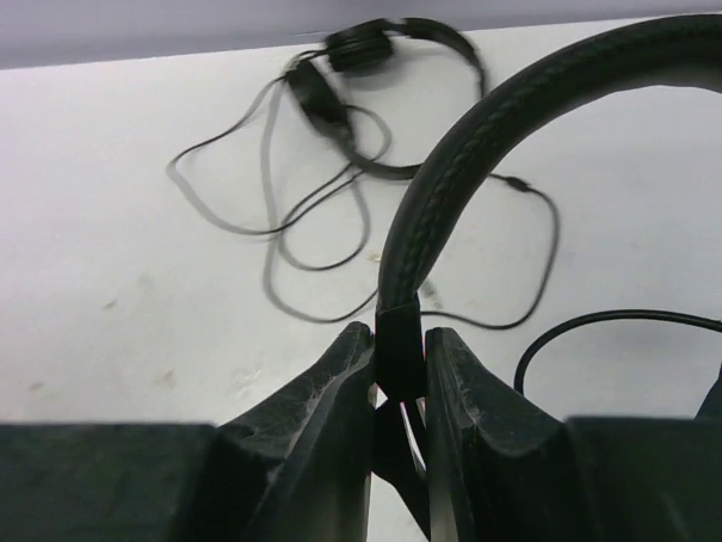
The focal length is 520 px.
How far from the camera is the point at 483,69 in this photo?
48.3cm

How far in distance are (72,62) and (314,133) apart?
0.313 metres

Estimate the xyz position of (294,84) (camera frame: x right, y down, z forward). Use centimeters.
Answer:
(-5.8, -16.6, 46.7)

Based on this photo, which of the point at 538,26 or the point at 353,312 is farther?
the point at 538,26

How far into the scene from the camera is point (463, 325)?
42.9 cm

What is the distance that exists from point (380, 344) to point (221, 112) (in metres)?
0.481

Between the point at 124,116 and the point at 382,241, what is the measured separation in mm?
318

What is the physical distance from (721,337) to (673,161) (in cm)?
15.9

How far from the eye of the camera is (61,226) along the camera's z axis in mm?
538

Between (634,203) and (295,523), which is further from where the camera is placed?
(634,203)

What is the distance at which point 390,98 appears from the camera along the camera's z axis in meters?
0.510

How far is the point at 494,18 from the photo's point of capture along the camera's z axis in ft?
1.662

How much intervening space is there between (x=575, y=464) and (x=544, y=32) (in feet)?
1.838

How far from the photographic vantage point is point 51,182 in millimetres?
558

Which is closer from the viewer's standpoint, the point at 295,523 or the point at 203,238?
the point at 295,523

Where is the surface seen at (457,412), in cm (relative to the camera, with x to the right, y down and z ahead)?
(1.5, 2.2, 8.1)

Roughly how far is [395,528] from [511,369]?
15.0cm

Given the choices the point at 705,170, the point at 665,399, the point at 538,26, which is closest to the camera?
the point at 665,399

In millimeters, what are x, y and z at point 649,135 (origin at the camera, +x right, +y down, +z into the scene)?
(263, -124, 446)

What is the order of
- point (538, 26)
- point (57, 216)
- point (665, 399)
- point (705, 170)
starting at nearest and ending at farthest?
point (665, 399) < point (705, 170) < point (538, 26) < point (57, 216)

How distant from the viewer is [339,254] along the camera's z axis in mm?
470

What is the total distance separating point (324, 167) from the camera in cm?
50.1

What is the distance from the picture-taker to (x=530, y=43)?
50.1 centimetres
